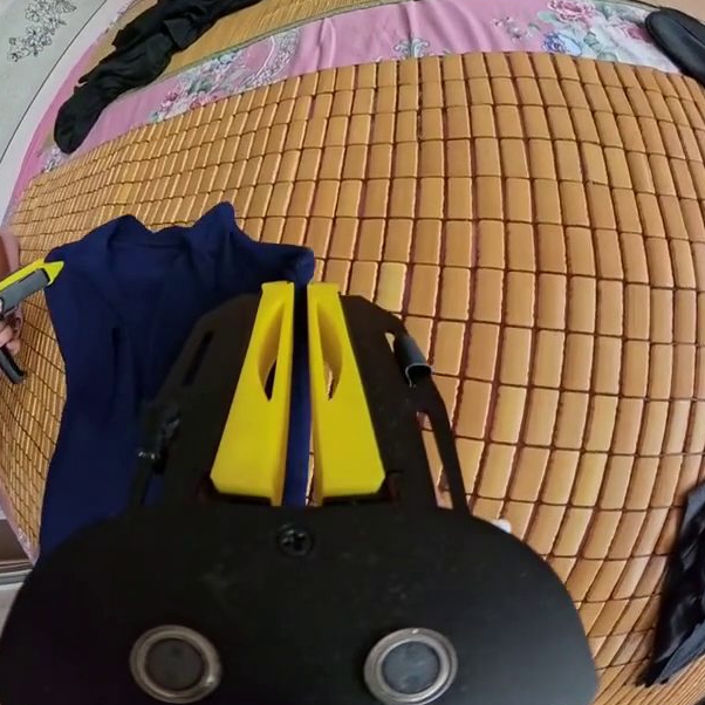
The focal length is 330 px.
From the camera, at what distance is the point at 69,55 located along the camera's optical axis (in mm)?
542

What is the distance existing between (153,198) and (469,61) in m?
0.414

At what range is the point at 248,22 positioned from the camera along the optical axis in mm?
337

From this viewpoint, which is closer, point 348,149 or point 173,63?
point 348,149

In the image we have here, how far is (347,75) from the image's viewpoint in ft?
0.867

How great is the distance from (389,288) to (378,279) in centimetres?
1.2

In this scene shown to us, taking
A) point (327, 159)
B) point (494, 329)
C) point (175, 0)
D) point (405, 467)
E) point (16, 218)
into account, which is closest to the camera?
point (405, 467)

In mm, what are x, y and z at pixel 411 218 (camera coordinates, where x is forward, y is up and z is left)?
(239, 101, -48)

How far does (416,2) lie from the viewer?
24.8cm

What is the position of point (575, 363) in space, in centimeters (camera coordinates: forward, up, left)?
(19.9, -1.4, -15.1)

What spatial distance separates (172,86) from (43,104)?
848mm

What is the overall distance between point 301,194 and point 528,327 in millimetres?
216

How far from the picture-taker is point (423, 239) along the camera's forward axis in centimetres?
23.4

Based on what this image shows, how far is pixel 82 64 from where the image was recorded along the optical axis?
1.855 feet

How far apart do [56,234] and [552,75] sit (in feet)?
2.627

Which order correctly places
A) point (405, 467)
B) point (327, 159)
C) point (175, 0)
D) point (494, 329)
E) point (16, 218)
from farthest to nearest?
point (16, 218)
point (175, 0)
point (327, 159)
point (494, 329)
point (405, 467)

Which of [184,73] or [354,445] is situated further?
[184,73]

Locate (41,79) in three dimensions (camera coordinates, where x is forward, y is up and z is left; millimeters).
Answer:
(502, 895, 1058)

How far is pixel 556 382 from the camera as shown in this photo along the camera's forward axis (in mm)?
201

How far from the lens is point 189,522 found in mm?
49

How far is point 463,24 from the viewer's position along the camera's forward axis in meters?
0.230

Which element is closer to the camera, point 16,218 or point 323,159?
point 323,159

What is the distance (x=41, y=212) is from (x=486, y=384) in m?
0.910
